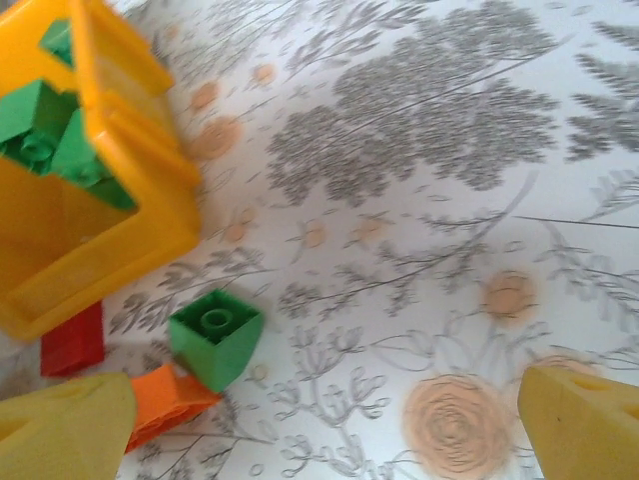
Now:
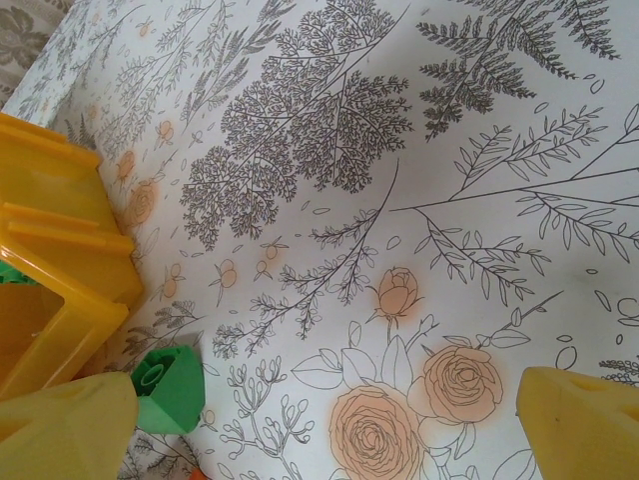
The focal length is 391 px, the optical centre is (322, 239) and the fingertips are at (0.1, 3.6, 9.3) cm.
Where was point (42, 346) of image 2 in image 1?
[87, 253]
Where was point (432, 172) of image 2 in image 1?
[568, 192]
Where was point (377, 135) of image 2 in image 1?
[515, 143]
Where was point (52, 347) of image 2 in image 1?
[96, 258]
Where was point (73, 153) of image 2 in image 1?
[154, 65]
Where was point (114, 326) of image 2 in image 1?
[173, 255]
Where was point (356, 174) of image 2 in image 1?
[485, 174]
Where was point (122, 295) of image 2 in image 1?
[186, 225]
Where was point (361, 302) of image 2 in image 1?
[467, 294]
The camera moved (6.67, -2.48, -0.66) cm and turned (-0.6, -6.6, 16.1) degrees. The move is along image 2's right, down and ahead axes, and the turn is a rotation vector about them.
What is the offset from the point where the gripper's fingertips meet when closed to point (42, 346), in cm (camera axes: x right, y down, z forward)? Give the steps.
In image 1: (87, 253)
Lens distortion: small
Without the rotation = (87, 253) rotated by (0.6, 6.6, -16.1) degrees = (156, 303)
Disparity in x = 156 - 42 = 114 px
Pixels from centre = 156 - 322 = -166 px
Depth = (focal length * move right - pixels from centre * move ahead) / disparity = (391 * 6.67 - (-166) * (-0.66)) / 114 = (2607.97 - 109.56) / 114 = 2498.41 / 114 = 21.9 cm
Right of the camera ~ -15.9 cm
Down from the camera ~ 6.1 cm
Offset = (right, down, depth) - fingertips = (-15.9, 6.1, 21.9) - (0.1, 3.6, 9.3) = (-16.0, 2.5, 12.6) cm
Is that point where the fingertips would close? no
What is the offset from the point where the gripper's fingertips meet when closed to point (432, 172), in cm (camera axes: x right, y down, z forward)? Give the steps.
In image 1: (568, 192)
Lens distortion: small
Without the rotation = (568, 192) rotated by (0.6, 6.6, -16.1) degrees = (610, 105)
Disparity in x = 610 - 432 = 178 px
Pixels from centre = 610 - 322 = 288 px
Depth = (focal length * move right - pixels from centre * move ahead) / disparity = (391 * 6.67 - 288 * (-0.66)) / 178 = (2607.97 - (-190.08)) / 178 = 2798.05 / 178 = 15.7 cm
Right of the camera = (x - centre x) * depth / focal length = (432 - 322) * 15.7 / 391 = 4.4 cm
Down from the camera = (y - centre y) * depth / focal length = (172 - 239) * 15.7 / 391 = -2.7 cm
Offset = (right, down, depth) - fingertips = (4.4, -2.7, 15.7) - (0.1, 3.6, 9.3) = (4.3, -6.3, 6.4) cm
Is that point where the fingertips would close? no
